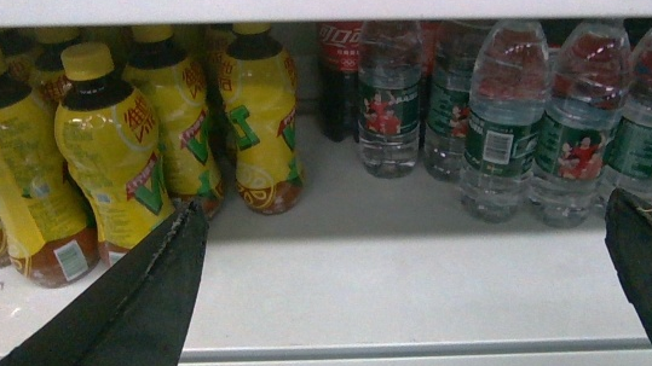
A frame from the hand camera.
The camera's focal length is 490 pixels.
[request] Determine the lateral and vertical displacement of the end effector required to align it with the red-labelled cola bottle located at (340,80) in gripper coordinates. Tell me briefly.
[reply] Move 2.7 centimeters left and 16.7 centimeters down.
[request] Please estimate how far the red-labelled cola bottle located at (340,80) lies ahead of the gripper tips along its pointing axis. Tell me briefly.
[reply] 39.9 centimeters.
